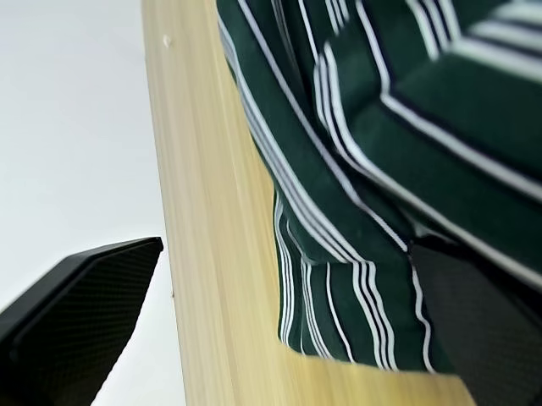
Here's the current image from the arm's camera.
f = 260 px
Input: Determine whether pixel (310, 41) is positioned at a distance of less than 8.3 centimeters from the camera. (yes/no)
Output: no
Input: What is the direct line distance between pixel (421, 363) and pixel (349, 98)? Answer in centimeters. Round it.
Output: approx. 11 centimeters
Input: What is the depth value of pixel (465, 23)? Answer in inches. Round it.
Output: approx. 3 inches
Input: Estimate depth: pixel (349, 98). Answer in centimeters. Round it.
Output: approx. 11 centimeters
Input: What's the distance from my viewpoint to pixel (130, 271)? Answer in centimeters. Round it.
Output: approx. 8 centimeters
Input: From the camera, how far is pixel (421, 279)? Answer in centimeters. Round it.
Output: approx. 8 centimeters
